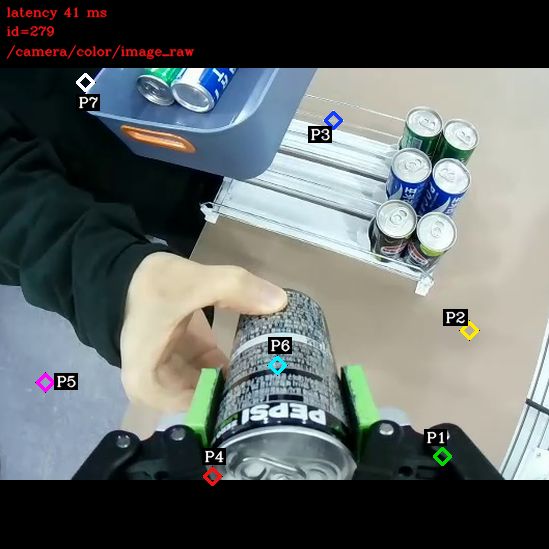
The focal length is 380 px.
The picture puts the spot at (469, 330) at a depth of 51.0 cm.
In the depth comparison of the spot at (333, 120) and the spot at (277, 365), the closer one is the spot at (277, 365).
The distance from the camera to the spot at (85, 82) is 38.3 cm.
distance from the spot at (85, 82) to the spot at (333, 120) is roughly 42.4 cm
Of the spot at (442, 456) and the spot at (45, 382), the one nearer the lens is the spot at (442, 456).
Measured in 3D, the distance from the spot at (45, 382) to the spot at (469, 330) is 185.0 cm.
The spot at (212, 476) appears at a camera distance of 10.8 cm.
